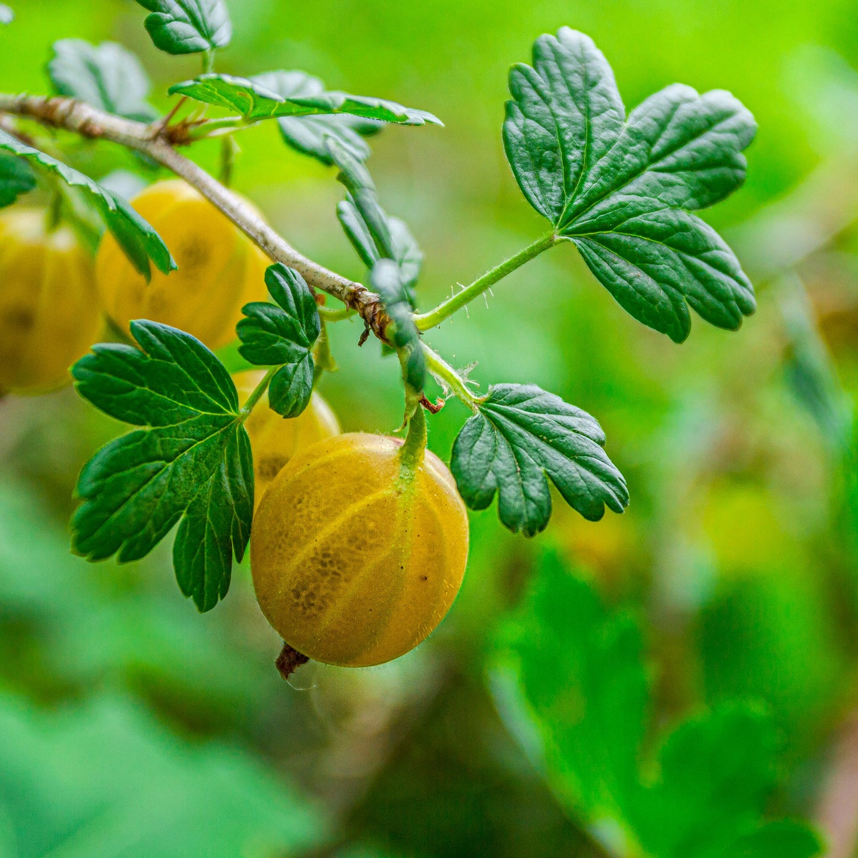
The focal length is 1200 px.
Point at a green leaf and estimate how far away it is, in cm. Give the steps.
Position in the image: (632, 182)
Edge pixels: (534, 43), (738, 326)
Size in the image = √((738 - 534)² + (326 - 43)²) = 349 px
True size ≈ 2.9 cm
Depth = focal length · true size / size in the image = 1200 · 2.9 / 349 = 10.0 cm
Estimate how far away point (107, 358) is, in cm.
9.2
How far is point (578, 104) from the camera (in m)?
0.10
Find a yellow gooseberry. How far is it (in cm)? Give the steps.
Position in the image: (358, 550)
Edge pixels: (317, 659), (398, 440)
Size in the image = √((398 - 317)² + (659 - 440)²) = 233 px
True size ≈ 1.9 cm
Depth = focal length · true size / size in the image = 1200 · 1.9 / 233 = 9.8 cm
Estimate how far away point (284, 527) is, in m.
0.10
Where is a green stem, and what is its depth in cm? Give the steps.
Position in the image: (483, 284)
Edge pixels: (418, 327), (555, 236)
Size in the image = √((555 - 418)² + (327 - 236)²) = 164 px
True size ≈ 1.3 cm
Depth = focal length · true size / size in the image = 1200 · 1.3 / 164 = 9.5 cm
